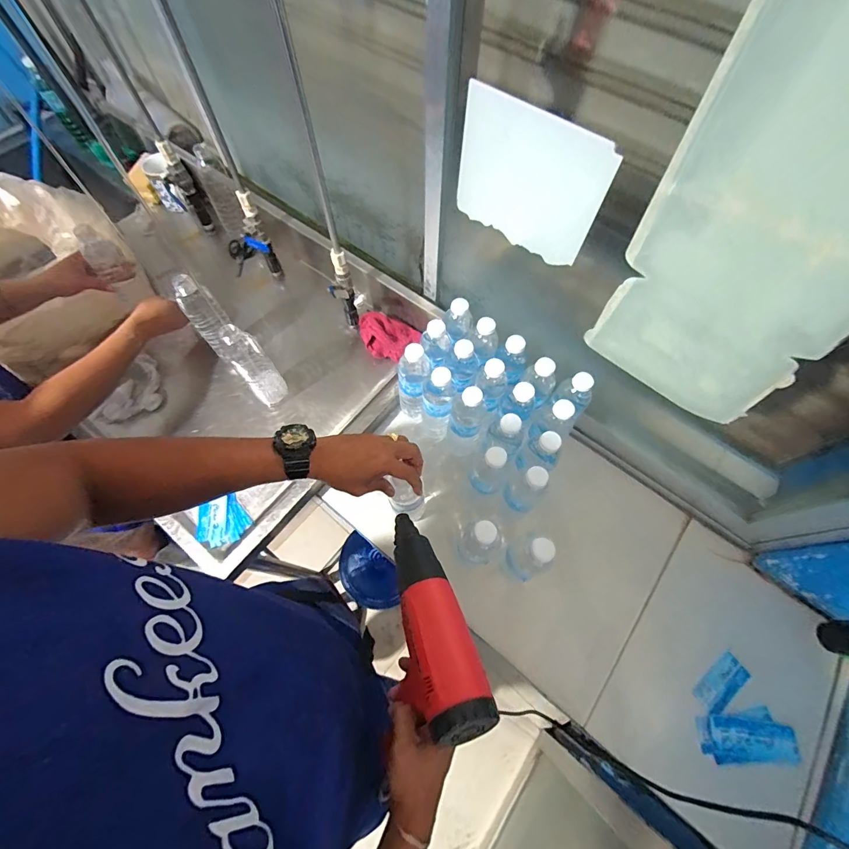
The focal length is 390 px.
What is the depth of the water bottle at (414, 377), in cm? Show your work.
Opposite edges: (419, 343), (404, 415)
Real size ≈ 13.6 cm
Size in pixels = sqrt((419 - 404)^2 + (415 - 343)^2) = 74 px
Distance = focal length * real size / size in pixels = 390 * 13.6 / 74 = 71.7 cm
